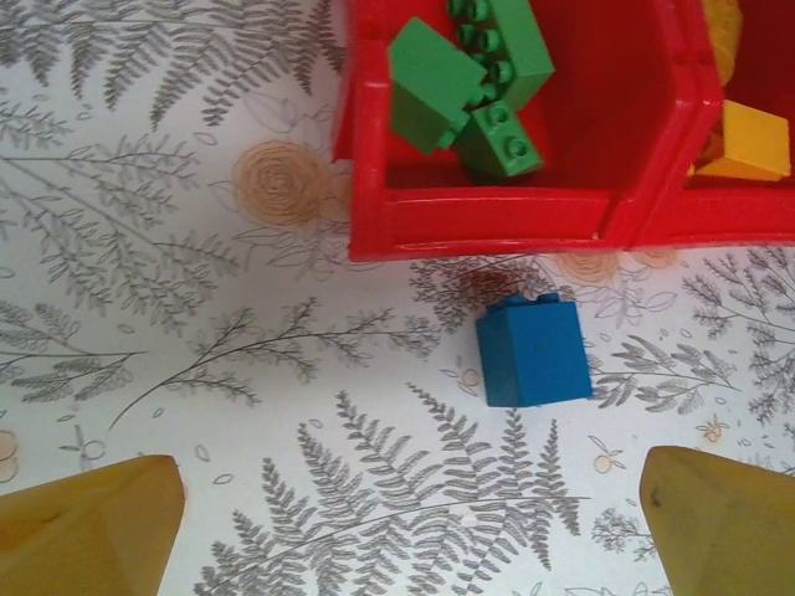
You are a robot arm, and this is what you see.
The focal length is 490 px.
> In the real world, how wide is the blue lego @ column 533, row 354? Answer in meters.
0.043 meters
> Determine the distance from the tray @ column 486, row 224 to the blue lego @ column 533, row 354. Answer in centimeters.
5.3 centimeters
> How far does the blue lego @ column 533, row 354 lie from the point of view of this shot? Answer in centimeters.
18.5 centimeters
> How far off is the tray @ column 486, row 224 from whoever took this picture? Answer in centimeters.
18.5 centimeters
